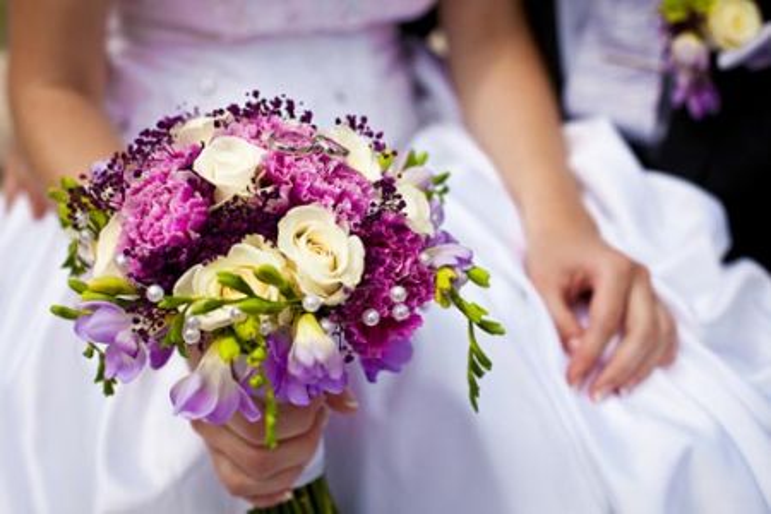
Tell me how long the pink carnation located at (161, 220) is, end to end.
Answer:
Roughly 6.8 centimeters.
